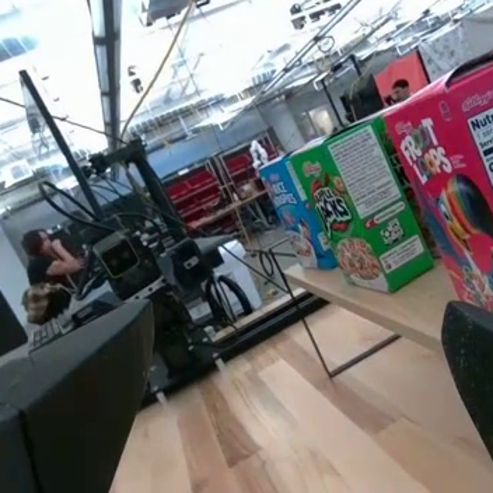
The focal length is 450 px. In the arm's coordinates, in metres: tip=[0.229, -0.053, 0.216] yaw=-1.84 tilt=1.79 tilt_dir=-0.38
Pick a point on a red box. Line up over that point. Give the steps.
Red box: at (482, 136)
Spot straight below the gripper: below the image
Error right in the image: about 0.092 m
Error up in the image: about 0.073 m
Image right, in the arm's axes = (cos(yaw), sin(yaw)) = (cos(-1.84), sin(-1.84)) = (-0.266, -0.964)
Image up, in the arm's axes = (-sin(yaw), cos(yaw)) = (0.964, -0.266)
Move = error right * image right + error up * image up = 0.092 * (-0.266, -0.964) + 0.073 * (0.964, -0.266) = (0.046, -0.108) m
Goal = tip + move = (0.229, -0.053) + (0.046, -0.108) = (0.275, -0.161) m
Length of the move = sqrt(0.046^2 + (-0.108)^2) = 0.117 m
Lined up before moving (within 0.02 m)? 0.117 >= 0.02, so no
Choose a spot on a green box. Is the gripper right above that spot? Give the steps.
Green box: at (342, 165)
Spot straight below the gripper: below the image
Error right in the image: about 0.064 m
Error up in the image: about 0.211 m
Image right, in the arm's axes = (cos(yaw), sin(yaw)) = (cos(-1.84), sin(-1.84)) = (-0.266, -0.964)
Image up, in the arm's axes = (-sin(yaw), cos(yaw)) = (0.964, -0.266)
Move = error right * image right + error up * image up = 0.064 * (-0.266, -0.964) + 0.211 * (0.964, -0.266) = (0.186, -0.118) m
Goal = tip + move = (0.229, -0.053) + (0.186, -0.118) = (0.415, -0.171) m
Length of the move = sqrt(0.186^2 + (-0.118)^2) = 0.220 m
Lined up (within 0.02 m)? 0.220 >= 0.02, so no
